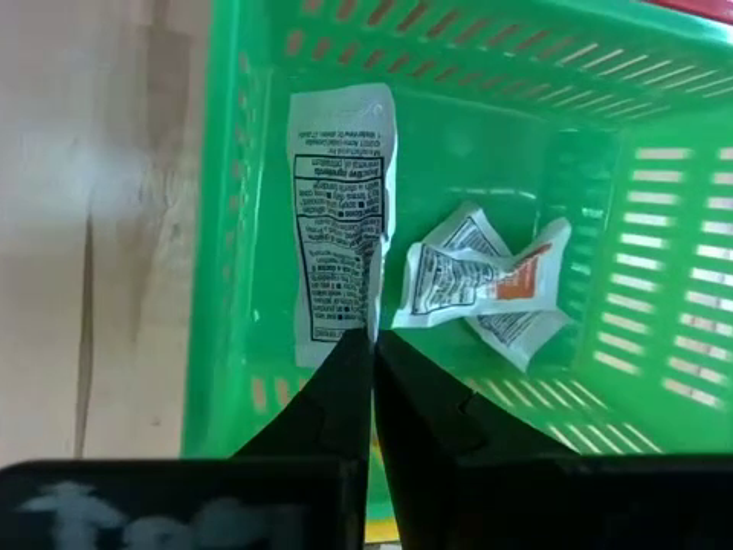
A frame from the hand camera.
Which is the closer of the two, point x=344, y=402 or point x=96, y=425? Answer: point x=344, y=402
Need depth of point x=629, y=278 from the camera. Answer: 174 mm
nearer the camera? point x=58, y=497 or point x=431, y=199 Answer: point x=58, y=497
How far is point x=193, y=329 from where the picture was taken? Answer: 90 mm
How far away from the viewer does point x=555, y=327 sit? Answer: 175 mm
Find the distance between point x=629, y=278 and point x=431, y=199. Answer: 75 mm
